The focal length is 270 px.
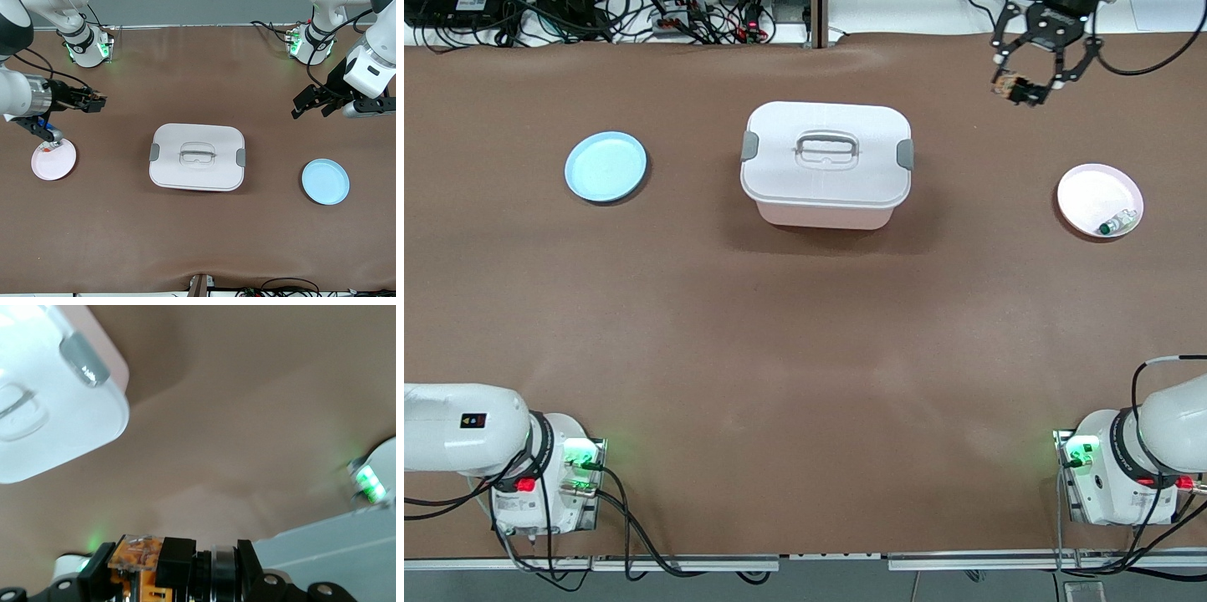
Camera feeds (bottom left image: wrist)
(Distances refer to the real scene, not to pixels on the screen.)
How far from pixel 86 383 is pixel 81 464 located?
0.36 metres

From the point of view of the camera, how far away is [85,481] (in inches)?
28.12

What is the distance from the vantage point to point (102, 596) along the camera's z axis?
131mm

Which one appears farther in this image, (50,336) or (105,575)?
(50,336)

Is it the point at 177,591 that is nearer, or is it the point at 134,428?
the point at 177,591

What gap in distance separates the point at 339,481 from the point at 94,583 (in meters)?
0.70

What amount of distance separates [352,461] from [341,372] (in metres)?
0.24

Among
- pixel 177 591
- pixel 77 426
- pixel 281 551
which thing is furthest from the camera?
pixel 281 551

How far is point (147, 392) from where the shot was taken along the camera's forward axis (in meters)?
0.54

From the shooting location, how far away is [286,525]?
32.43 inches

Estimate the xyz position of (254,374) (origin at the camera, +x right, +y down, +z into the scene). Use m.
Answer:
(0.105, -0.147, 0.509)

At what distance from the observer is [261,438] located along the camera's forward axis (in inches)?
23.91

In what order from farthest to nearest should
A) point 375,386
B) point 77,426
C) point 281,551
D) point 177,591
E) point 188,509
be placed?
1. point 281,551
2. point 188,509
3. point 375,386
4. point 77,426
5. point 177,591

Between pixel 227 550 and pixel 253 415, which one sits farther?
pixel 253 415

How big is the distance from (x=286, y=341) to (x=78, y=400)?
13.85 inches

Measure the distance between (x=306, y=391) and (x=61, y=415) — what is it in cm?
43.7

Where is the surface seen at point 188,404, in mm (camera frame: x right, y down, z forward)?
(-19, -99, 555)

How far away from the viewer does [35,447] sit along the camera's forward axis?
43.5 cm

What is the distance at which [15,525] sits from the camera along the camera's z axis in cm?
86.0

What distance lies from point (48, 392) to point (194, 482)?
41.9cm

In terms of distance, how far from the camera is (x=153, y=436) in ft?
2.00

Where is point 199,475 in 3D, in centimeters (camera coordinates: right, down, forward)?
(0.3, 5.5, 68.8)

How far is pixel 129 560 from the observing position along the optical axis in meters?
0.13
